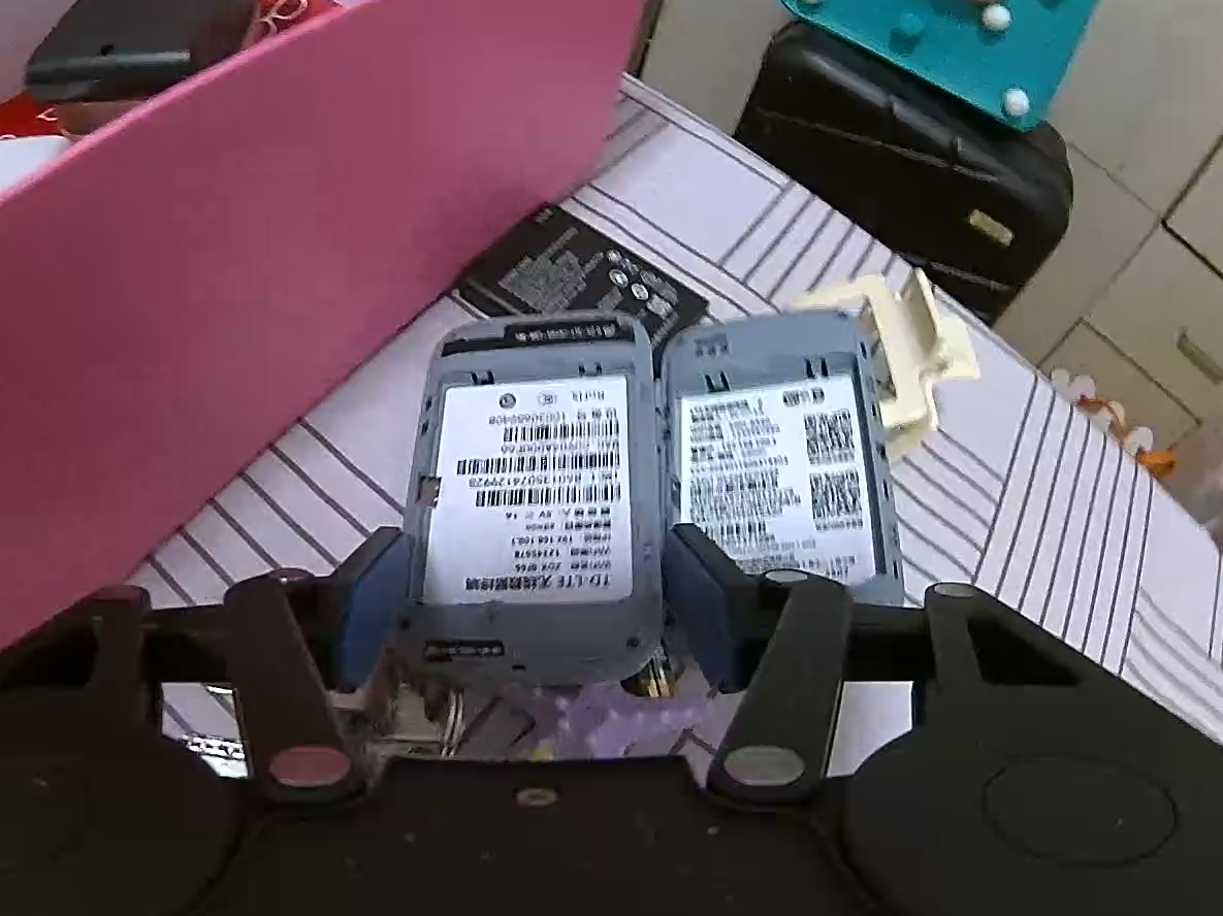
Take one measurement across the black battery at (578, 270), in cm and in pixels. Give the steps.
Real size: about 6.6 cm
Edge pixels: (482, 254), (690, 289)
Size in the image = sqrt((690 - 482)^2 + (289 - 254)^2) = 211 px
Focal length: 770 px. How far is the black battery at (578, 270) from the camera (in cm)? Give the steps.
Distance = focal length * real size / size in the image = 770 * 6.6 / 211 = 24.1 cm
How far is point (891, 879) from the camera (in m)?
0.041
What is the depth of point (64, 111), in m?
0.201
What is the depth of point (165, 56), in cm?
18.8
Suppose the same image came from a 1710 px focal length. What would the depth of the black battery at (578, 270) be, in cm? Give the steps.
Distance = focal length * real size / size in the image = 1710 * 6.6 / 211 = 53.5 cm
